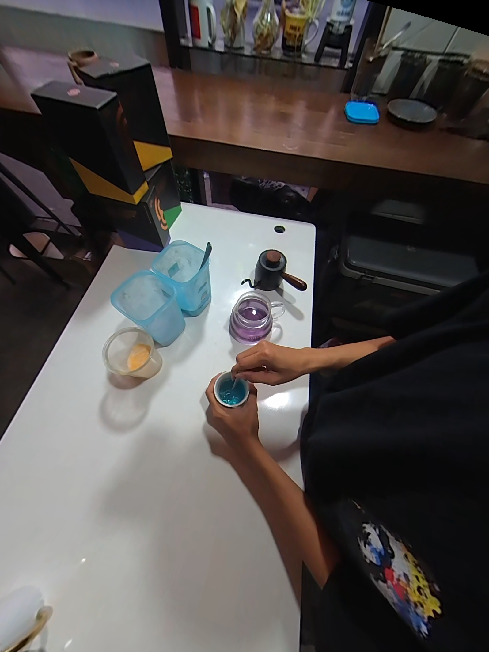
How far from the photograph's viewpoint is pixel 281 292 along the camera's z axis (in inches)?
22.86

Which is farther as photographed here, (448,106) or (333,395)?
(448,106)

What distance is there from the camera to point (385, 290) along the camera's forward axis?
0.82 m

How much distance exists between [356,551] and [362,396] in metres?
0.16

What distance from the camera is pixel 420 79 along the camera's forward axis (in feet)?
2.10

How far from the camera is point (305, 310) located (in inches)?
21.99

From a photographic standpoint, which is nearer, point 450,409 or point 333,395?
point 450,409

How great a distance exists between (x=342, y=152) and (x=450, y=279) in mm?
581

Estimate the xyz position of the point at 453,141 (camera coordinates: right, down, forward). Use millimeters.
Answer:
(588, -520, 610)

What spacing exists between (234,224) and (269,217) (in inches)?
4.54

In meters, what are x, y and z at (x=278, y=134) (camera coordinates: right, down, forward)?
(0.090, -0.511, 0.579)

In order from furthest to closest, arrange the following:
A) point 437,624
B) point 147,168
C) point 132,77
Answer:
point 147,168 > point 132,77 > point 437,624

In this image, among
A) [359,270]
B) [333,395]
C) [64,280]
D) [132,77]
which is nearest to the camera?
[333,395]

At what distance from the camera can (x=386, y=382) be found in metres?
0.27

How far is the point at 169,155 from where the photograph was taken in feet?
1.73

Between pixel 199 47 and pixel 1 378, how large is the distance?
203.7 centimetres

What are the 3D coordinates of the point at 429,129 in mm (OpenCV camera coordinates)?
(510, -543, 598)

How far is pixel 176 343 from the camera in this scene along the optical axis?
508 mm

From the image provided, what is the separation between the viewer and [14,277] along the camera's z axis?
1.36 metres

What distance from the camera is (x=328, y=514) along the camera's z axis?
0.29 metres

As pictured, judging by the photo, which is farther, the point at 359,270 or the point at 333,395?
the point at 359,270

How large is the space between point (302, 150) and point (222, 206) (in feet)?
2.48

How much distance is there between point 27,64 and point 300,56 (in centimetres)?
86.9
